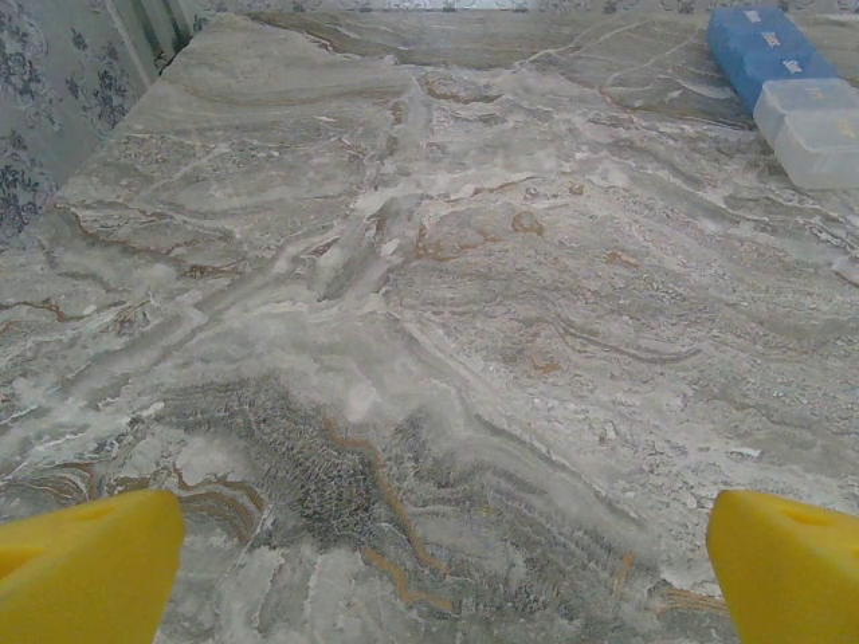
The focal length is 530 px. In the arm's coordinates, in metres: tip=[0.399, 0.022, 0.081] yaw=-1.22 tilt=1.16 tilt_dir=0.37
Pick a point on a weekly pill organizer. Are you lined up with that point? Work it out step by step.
Weekly pill organizer: pixel (803, 106)
Where the gripper would land if lowered straight down: (452, 606)
Offset right in the picture ~ 0.165 m
Offset up in the picture ~ 0.200 m
Picture right, in the arm's axes = (cos(yaw), sin(yaw)) = (cos(-1.22), sin(-1.22)) = (0.344, -0.939)
Picture up, in the arm's axes = (-sin(yaw), cos(yaw)) = (0.939, 0.344)
Move = offset right * picture right + offset up * picture up = 0.165 * (0.344, -0.939) + 0.200 * (0.939, 0.344) = (0.245, -0.086) m
New position = tip + move = (0.399, 0.022) + (0.245, -0.086) = (0.644, -0.064) m
Distance to move = sqrt(0.245**2 + (-0.086)**2) = 0.260 m
Lined up (within 0.02 m)? 0.260 >= 0.02, so no
